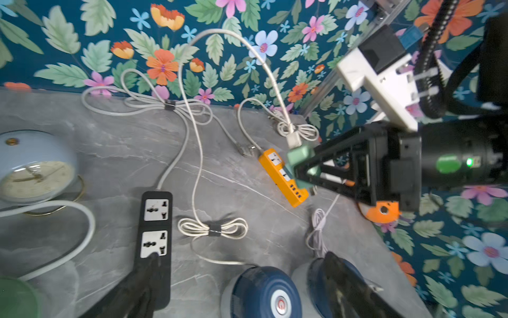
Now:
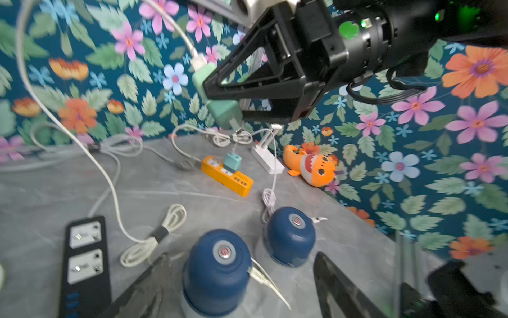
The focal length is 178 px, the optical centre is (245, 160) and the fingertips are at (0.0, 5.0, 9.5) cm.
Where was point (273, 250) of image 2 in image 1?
[316, 298]
